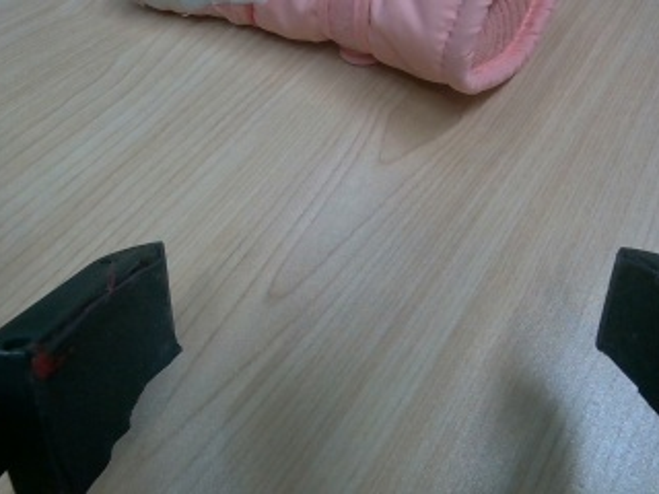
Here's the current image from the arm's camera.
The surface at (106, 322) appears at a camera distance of 6.9 centimeters.
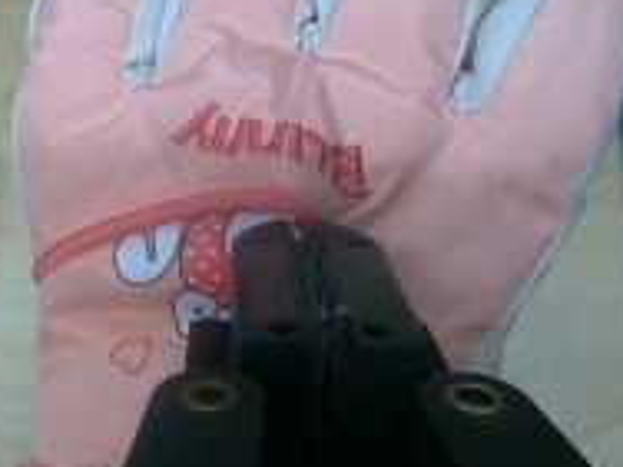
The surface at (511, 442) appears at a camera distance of 7.0 centimeters.
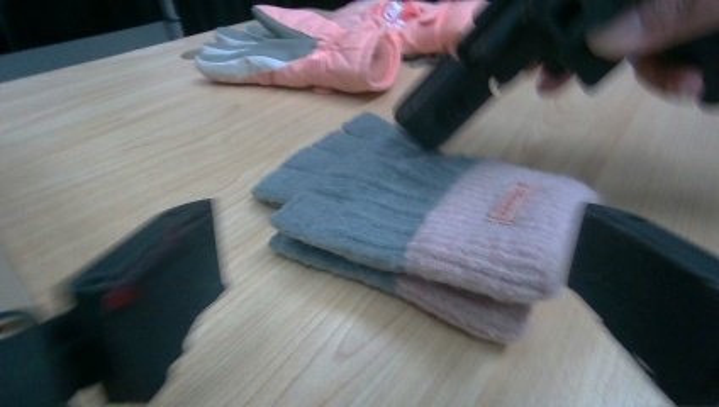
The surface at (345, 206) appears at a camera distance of 16.6 centimeters.
